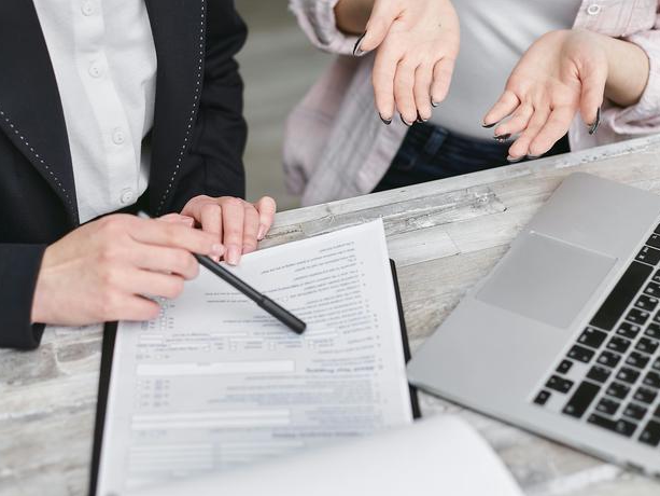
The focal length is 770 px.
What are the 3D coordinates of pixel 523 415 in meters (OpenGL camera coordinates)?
(0.15, -0.13, -0.59)

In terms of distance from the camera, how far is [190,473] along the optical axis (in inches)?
22.0

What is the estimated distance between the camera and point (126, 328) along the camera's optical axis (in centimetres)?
69

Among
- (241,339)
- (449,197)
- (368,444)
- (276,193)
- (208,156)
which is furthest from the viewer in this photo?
(276,193)

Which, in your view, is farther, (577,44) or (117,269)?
(577,44)

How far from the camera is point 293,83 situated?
2.52 meters

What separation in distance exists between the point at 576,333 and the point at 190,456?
33 cm

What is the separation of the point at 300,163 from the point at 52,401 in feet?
2.52

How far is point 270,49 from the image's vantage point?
2.70 metres

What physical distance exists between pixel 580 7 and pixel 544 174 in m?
0.30

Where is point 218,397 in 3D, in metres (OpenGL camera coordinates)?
(-0.09, -0.12, -0.62)

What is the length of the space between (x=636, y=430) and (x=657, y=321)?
0.13 m

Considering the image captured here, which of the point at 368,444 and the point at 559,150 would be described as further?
the point at 559,150

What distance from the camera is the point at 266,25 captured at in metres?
2.83

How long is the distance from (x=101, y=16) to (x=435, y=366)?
553 mm

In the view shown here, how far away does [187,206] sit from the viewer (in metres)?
0.86

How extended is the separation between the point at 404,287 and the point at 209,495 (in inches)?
12.7

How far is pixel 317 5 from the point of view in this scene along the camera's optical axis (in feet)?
3.70

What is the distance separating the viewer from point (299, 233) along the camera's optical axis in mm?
825

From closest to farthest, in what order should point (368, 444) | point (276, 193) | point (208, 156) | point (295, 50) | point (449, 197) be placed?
point (368, 444)
point (449, 197)
point (208, 156)
point (276, 193)
point (295, 50)

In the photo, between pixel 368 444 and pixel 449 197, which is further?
pixel 449 197

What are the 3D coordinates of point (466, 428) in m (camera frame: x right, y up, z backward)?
(0.09, -0.12, -0.52)

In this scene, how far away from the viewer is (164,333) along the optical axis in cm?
68
